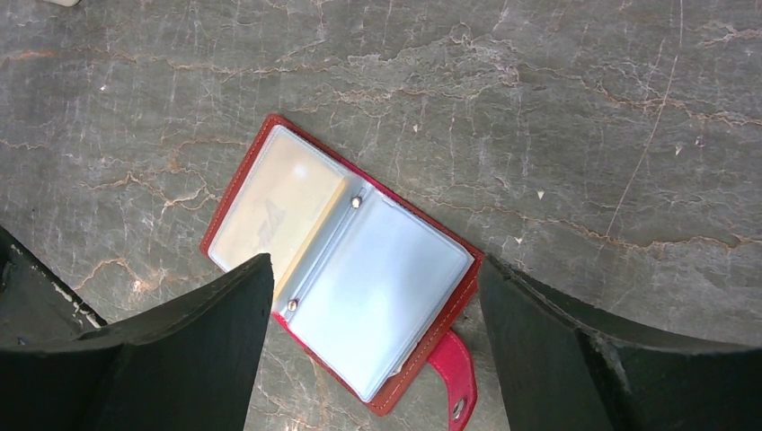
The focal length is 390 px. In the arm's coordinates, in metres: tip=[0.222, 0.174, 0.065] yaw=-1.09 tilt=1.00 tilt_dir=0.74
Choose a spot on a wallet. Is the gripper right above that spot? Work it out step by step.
Wallet: at (374, 268)
Spot straight below the gripper: (414, 255)
Error right in the image ≈ -0.022 m
Error up in the image ≈ -0.007 m
Image right, in the arm's axes = (cos(yaw), sin(yaw)) = (cos(-1.09), sin(-1.09)) = (0.462, -0.887)
Image up, in the arm's axes = (-sin(yaw), cos(yaw)) = (0.887, 0.462)
Move = error right × image right + error up × image up = -0.022 × (0.462, -0.887) + (-0.007) × (0.887, 0.462) = (-0.016, 0.016) m
New position = tip + move = (0.222, 0.174) + (-0.016, 0.016) = (0.206, 0.190) m
Length of the move = √((-0.016)² + 0.016²) = 0.023 m
Lined up (within 0.02 m)? 0.023 ≥ 0.02, so no
